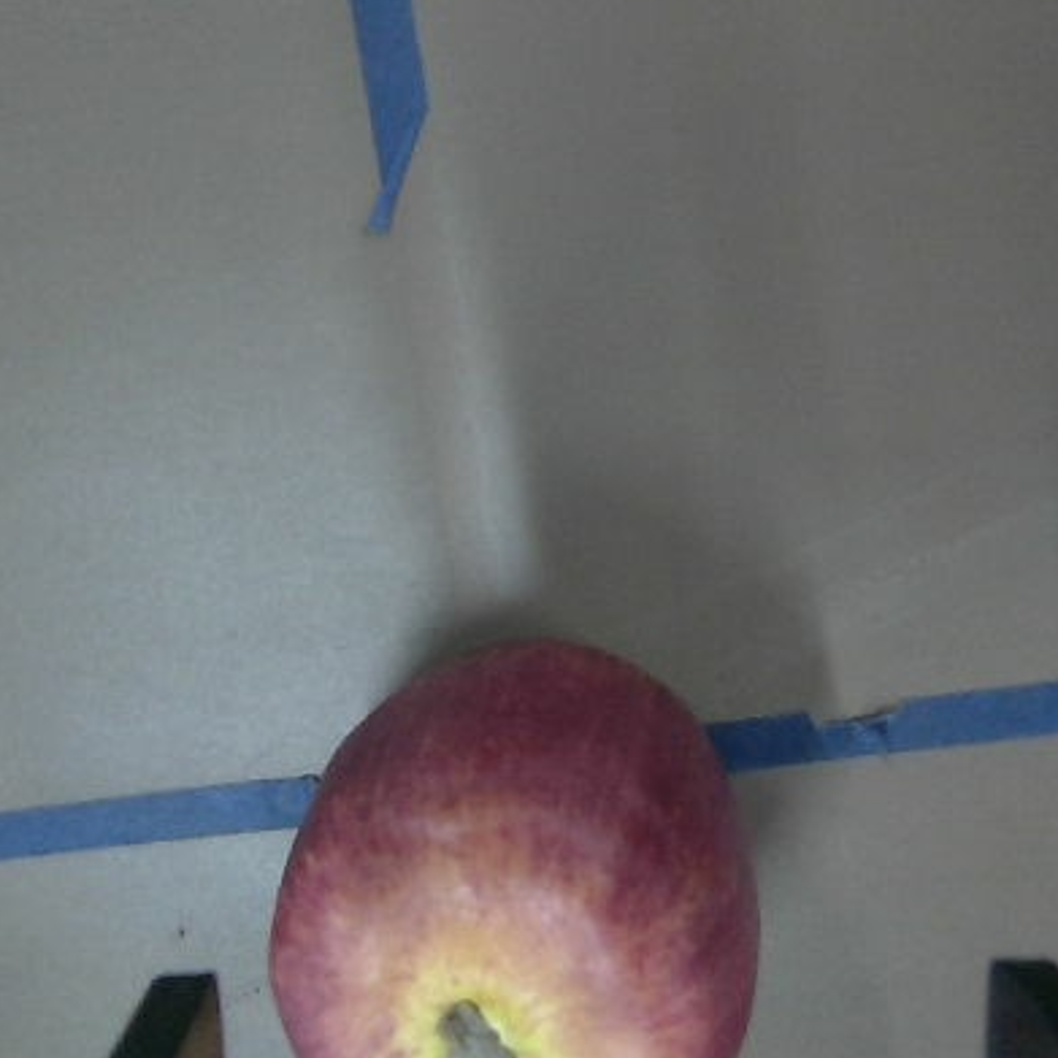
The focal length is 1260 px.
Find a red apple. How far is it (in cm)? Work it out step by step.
Position in the image: (512, 945)
Edges: (277, 915), (756, 915)
Span in the image = 756 - 277 = 479 px
True span ~ 6.9 cm
Distance from the camera = focal length * true span / span in the image = 1260 * 6.9 / 479 = 18.2 cm
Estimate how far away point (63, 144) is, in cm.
21.3
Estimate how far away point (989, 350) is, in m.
0.205
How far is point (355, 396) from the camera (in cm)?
21.7
